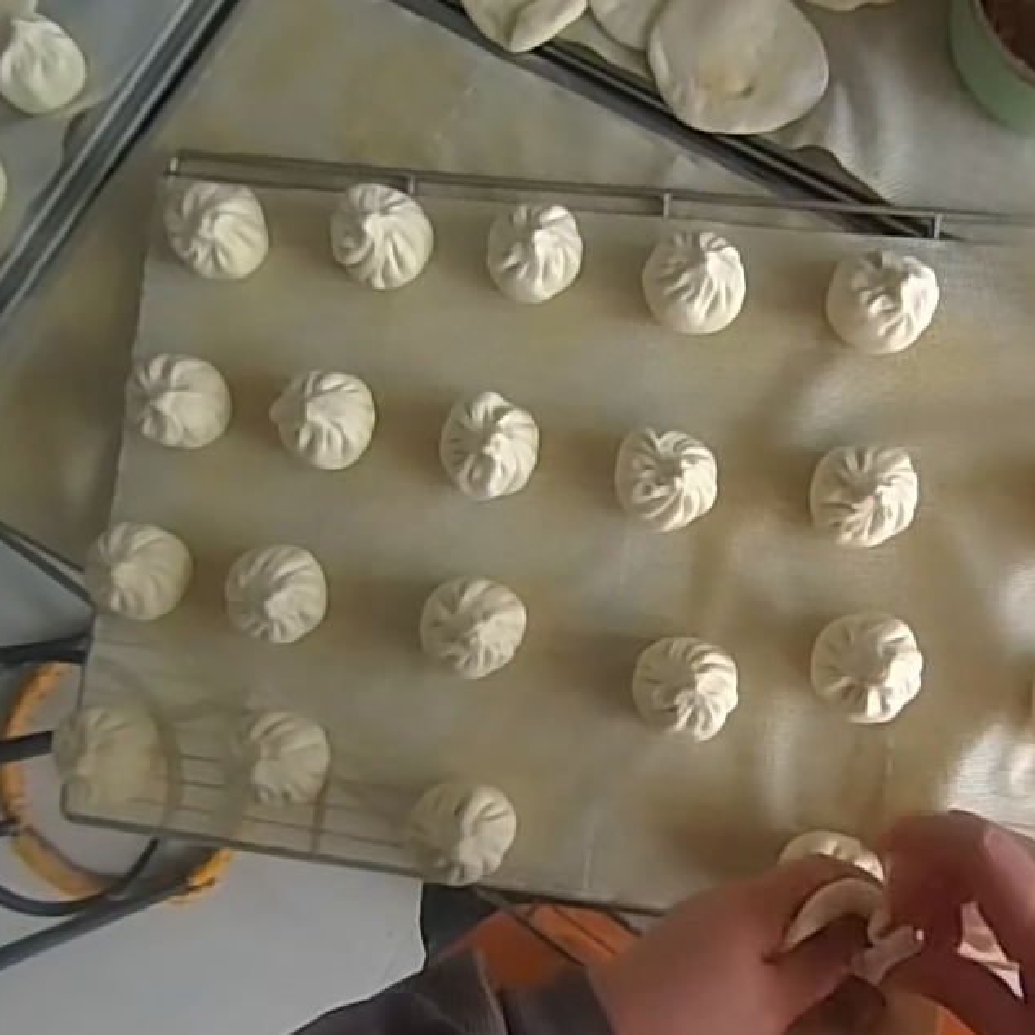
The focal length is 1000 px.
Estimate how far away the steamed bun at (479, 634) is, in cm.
53.0
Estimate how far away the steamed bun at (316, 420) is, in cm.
55.0
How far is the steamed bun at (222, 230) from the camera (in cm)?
56.7
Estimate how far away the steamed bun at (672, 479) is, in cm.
53.2
